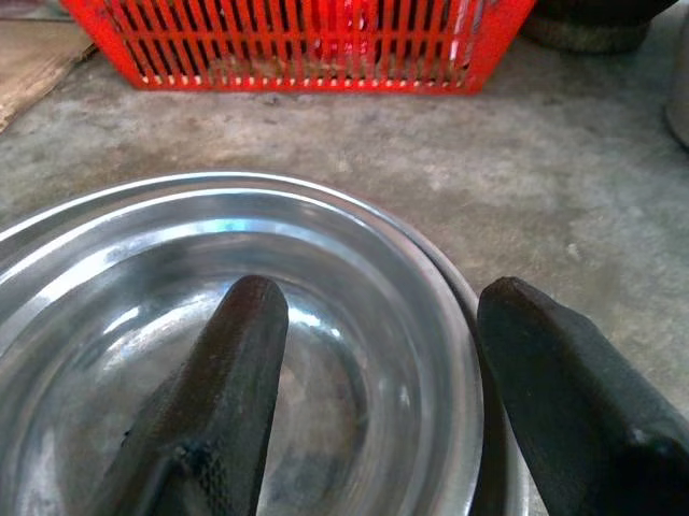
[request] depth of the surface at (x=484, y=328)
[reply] about 0.105 m
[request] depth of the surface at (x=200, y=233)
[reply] about 0.159 m
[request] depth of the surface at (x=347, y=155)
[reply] about 0.255 m
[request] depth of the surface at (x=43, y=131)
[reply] about 0.275 m
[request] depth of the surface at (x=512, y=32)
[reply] about 0.262 m
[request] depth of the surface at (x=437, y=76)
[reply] about 0.295 m
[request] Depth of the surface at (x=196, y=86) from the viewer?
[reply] about 0.306 m
